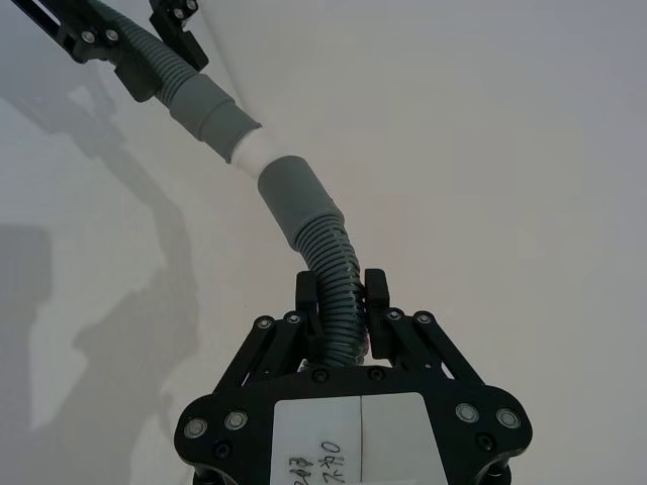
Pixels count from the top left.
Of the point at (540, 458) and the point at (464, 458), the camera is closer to the point at (464, 458).
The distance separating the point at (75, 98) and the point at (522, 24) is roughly forty-four centimetres.
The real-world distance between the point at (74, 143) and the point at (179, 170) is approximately eight centimetres.
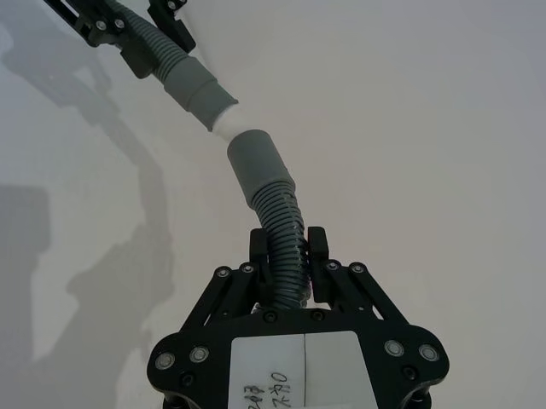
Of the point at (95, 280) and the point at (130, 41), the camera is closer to the point at (130, 41).
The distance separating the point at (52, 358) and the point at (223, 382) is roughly sixteen centimetres.
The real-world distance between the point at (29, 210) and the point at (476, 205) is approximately forty-four centimetres.
